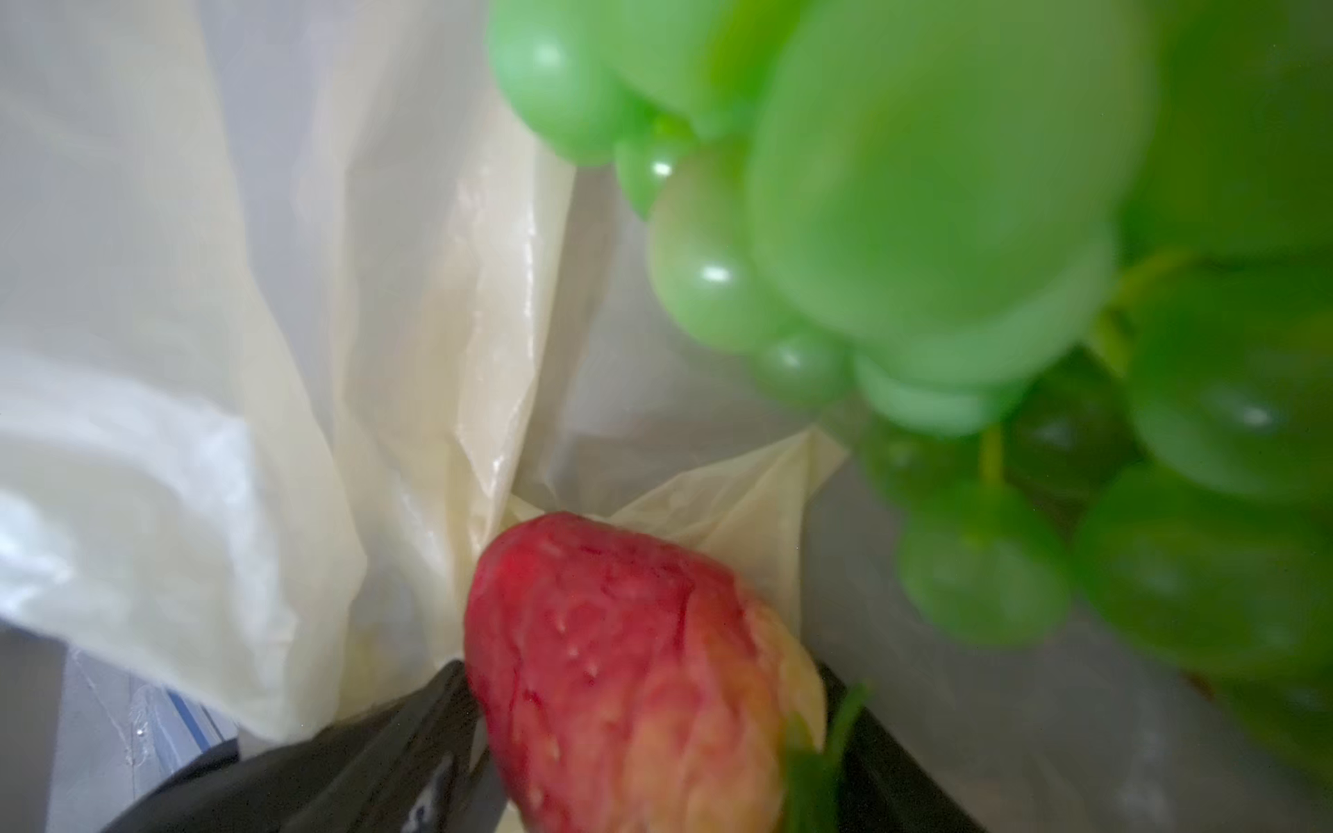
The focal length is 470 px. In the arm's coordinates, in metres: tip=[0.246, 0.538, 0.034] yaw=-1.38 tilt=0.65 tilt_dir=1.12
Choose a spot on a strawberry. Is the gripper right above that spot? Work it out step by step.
Strawberry: at (646, 684)
Where the gripper would land: (633, 683)
Gap right in the image: about 0.015 m
Gap up in the image: about 0.018 m
Image right, in the arm's axes = (cos(yaw), sin(yaw)) = (cos(-1.38), sin(-1.38)) = (0.190, -0.982)
Image up, in the arm's axes = (-sin(yaw), cos(yaw)) = (0.982, 0.190)
Move = gap right * image right + gap up * image up = 0.015 * (0.190, -0.982) + 0.018 * (0.982, 0.190) = (0.021, -0.011) m
Goal = tip + move = (0.246, 0.538) + (0.021, -0.011) = (0.267, 0.527) m
Distance to move = sqrt(0.021^2 + (-0.011)^2) = 0.024 m
Lined up (within 0.02 m)? 0.024 >= 0.02, so no
